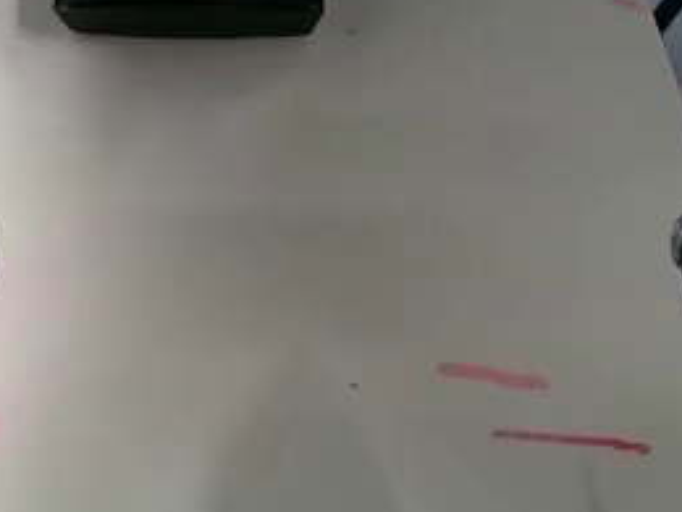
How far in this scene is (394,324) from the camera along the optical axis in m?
0.180

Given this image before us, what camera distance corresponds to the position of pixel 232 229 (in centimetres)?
19.3

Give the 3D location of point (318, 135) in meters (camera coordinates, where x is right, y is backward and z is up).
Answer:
(-0.005, -0.212, 0.025)

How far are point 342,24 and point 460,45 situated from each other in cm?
2.7

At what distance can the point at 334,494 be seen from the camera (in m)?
0.159

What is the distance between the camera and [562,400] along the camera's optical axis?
0.172m

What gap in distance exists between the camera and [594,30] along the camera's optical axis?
24.0 cm

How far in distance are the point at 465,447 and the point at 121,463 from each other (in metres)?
0.053

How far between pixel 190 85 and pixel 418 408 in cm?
9.1

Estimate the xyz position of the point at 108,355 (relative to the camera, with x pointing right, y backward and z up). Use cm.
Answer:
(-3.9, -17.3, -1.6)

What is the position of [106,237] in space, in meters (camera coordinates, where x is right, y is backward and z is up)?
(-0.044, -0.190, 0.004)

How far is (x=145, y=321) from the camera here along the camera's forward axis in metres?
0.177

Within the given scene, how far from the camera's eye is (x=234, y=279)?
184 millimetres

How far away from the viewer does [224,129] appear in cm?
21.2

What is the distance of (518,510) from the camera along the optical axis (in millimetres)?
159
